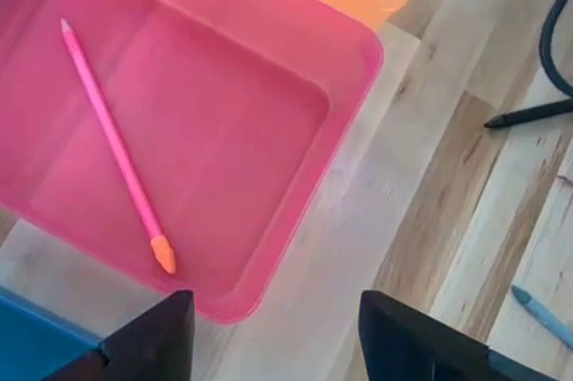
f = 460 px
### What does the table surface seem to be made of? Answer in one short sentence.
It seems to be made of wood.

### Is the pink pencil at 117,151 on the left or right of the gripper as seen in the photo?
left

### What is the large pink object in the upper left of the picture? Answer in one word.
Tray

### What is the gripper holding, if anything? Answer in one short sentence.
The gripper isn't holding anything.

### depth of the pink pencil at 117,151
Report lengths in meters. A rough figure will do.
0.30 meters

